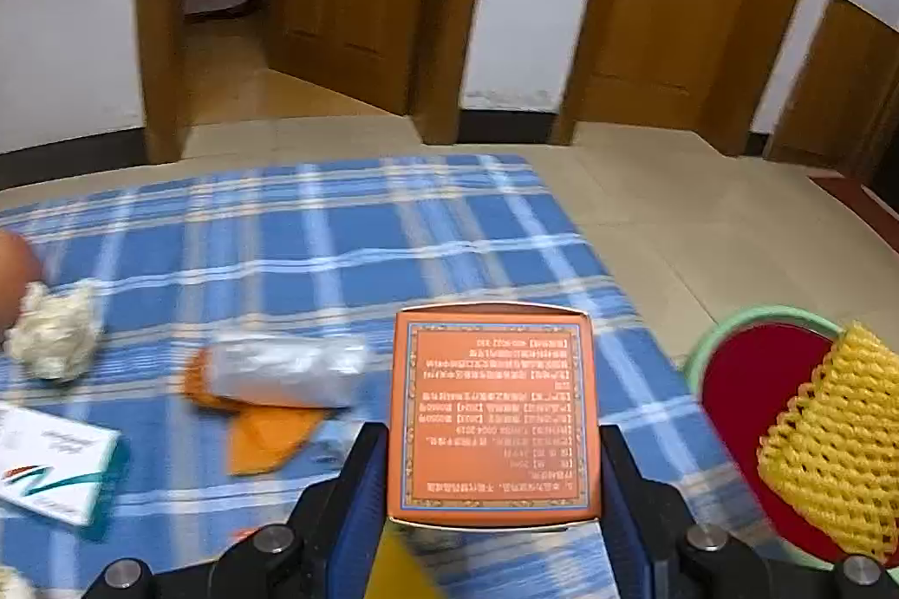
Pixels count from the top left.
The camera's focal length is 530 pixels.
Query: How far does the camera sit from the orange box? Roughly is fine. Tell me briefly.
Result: 11 cm.
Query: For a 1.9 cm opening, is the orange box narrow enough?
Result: no
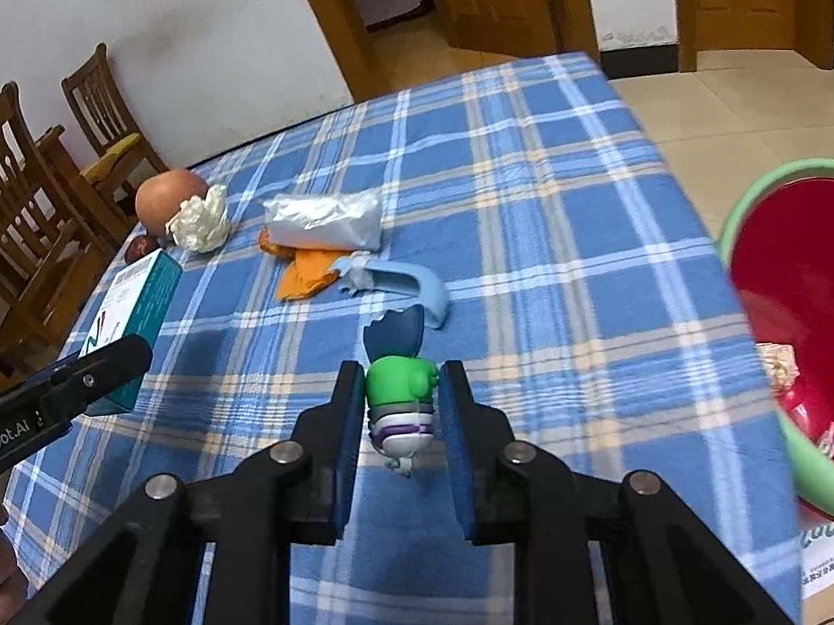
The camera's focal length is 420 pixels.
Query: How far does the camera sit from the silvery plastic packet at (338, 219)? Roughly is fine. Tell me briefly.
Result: 24 cm.
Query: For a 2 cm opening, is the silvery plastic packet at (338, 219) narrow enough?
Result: no
